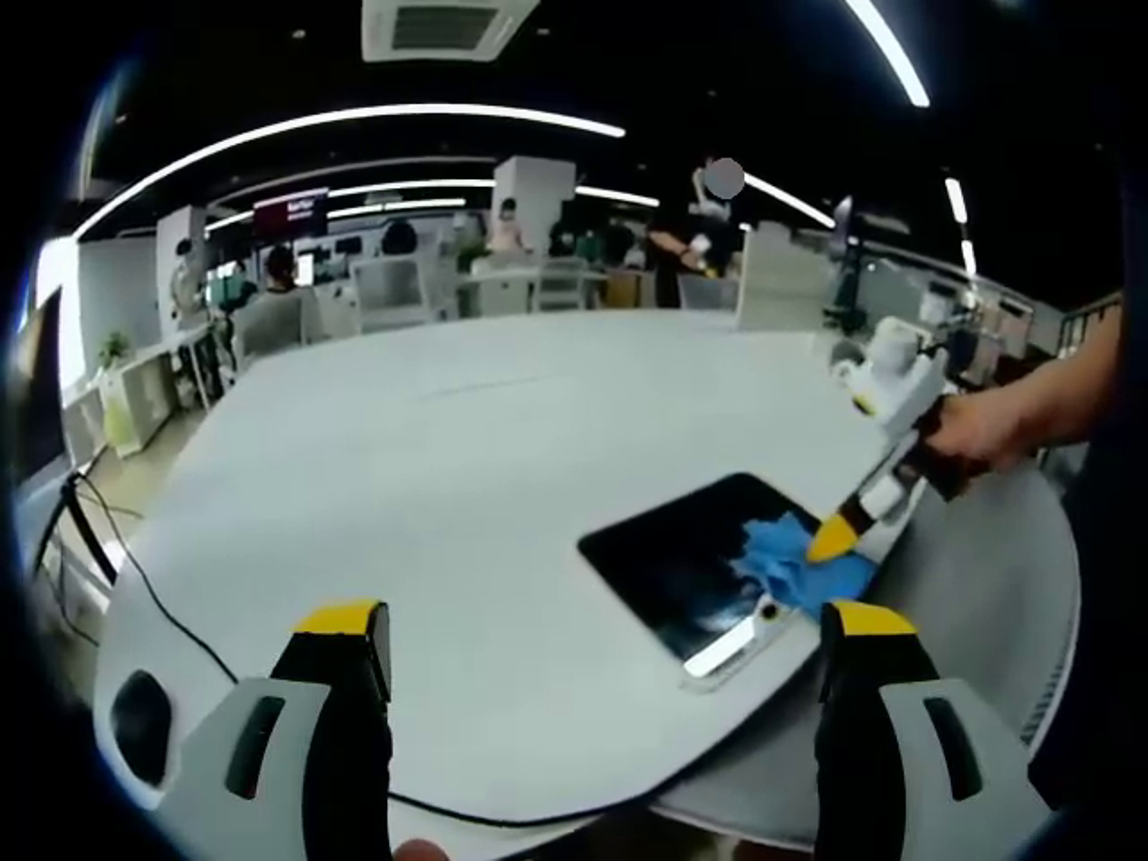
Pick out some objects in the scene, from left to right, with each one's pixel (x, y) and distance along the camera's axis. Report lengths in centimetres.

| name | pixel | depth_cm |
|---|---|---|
| gray office chair | [393, 291] | 174.7 |
| green potted plant | [474, 250] | 282.6 |
| gray office chair | [560, 286] | 320.7 |
| black tablet | [669, 564] | 28.9 |
| gray office chair | [696, 291] | 166.8 |

